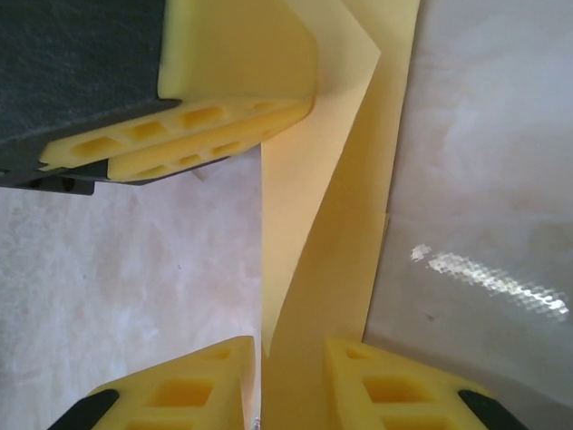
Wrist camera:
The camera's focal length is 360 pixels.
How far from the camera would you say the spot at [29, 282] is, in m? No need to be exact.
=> 0.31 meters
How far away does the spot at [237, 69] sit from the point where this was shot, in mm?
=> 61 millimeters
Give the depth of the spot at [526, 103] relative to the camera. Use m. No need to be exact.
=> 0.08 meters
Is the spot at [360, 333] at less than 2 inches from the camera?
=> no
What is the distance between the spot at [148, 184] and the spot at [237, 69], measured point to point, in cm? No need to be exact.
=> 16 centimeters
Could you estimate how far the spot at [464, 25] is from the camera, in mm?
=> 96 millimeters
